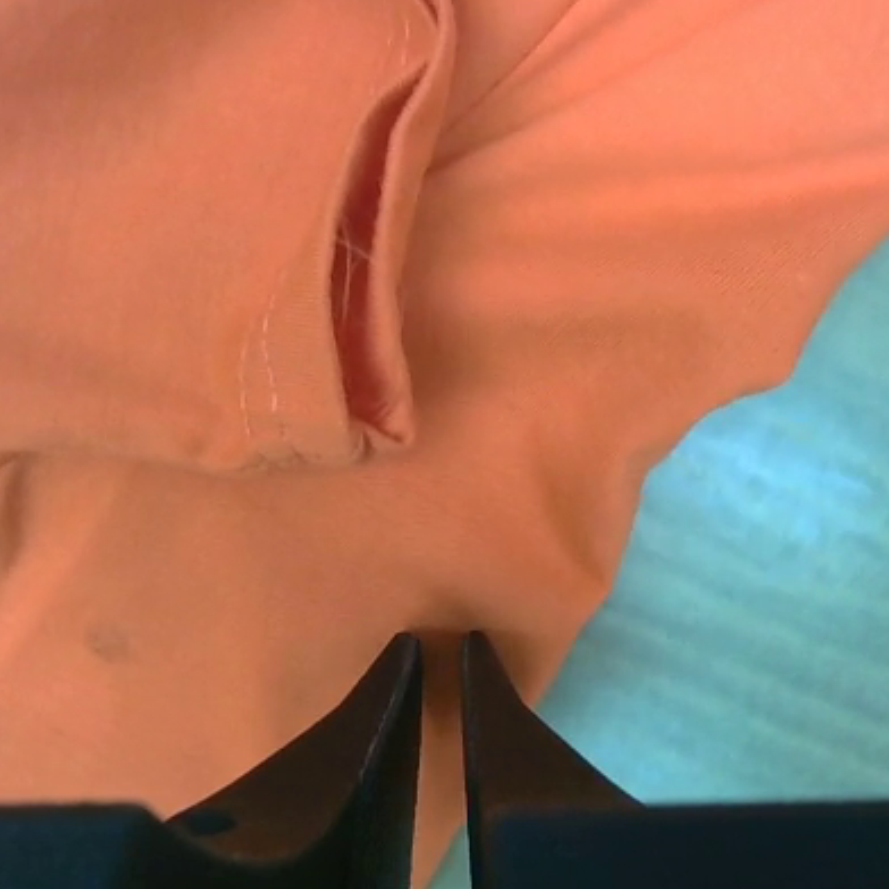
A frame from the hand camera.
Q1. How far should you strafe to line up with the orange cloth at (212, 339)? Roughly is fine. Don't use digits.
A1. left: thirty-three millimetres

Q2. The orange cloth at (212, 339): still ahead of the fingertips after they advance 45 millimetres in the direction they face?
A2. no

